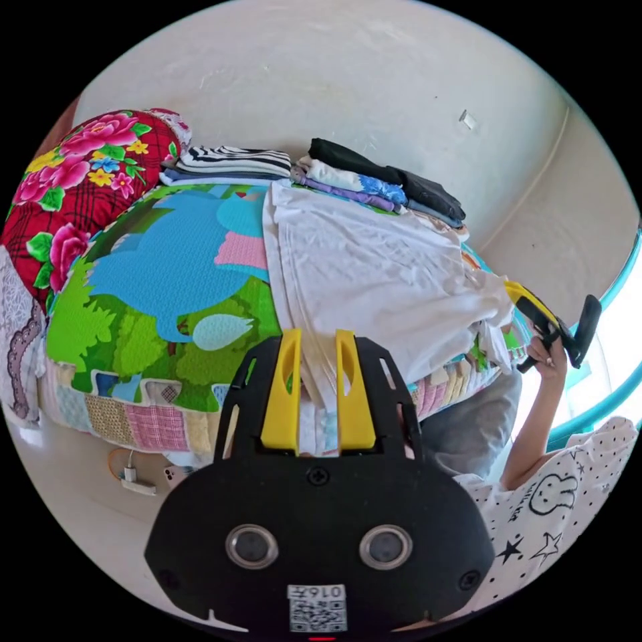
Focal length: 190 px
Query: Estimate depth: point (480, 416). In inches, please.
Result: Roughly 14.5 in.
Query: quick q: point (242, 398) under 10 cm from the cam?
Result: Yes.
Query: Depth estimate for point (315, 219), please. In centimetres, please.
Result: Roughly 41.3 cm.
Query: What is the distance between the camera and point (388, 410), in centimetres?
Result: Roughly 7.0 cm.
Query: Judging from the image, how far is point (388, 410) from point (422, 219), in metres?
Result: Roughly 0.951 m.
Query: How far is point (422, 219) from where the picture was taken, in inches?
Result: Roughly 28.4 in.
